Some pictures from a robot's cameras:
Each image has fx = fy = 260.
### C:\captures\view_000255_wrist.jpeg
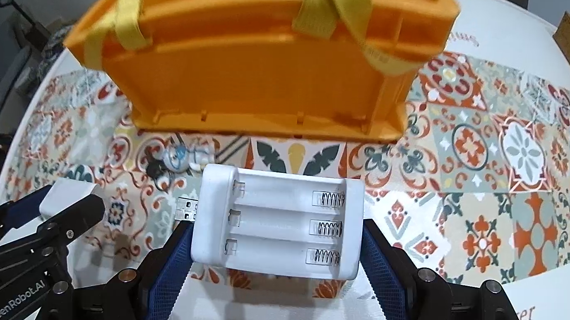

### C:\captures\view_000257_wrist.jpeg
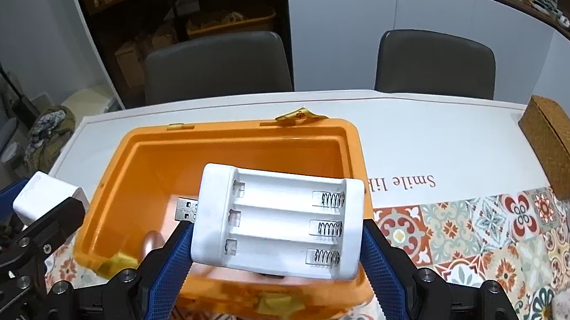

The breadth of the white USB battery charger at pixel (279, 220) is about 0.047 m.
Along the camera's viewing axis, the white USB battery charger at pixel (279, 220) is 0.111 m out.
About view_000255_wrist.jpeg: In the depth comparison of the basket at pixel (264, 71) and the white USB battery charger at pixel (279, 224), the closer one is the white USB battery charger.
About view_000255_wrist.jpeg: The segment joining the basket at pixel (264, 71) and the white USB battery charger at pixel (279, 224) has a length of 0.113 m.
